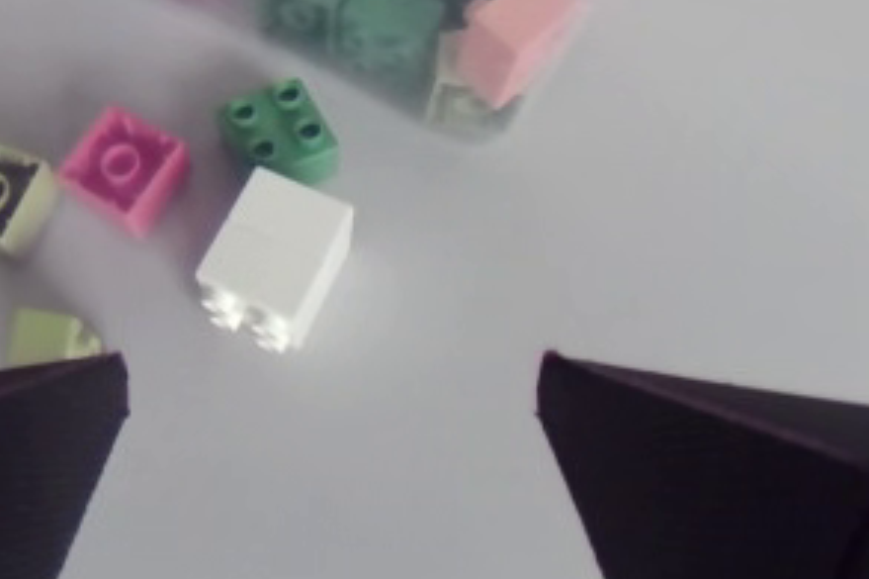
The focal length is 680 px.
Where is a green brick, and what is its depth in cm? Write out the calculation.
Location: (283, 135)
Edge pixels: (240, 161), (325, 119)
Apparent span = √((325 - 240)² + (161 - 119)²) = 95 px
Physical span ≈ 3.1 cm
Distance from the camera = focal length × physical span / apparent span = 680 × 3.1 / 95 = 22.2 cm
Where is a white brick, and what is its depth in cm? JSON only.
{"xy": [280, 256], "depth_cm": 18.7}
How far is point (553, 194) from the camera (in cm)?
23.2
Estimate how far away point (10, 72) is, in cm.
25.1
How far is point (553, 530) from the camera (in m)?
0.18
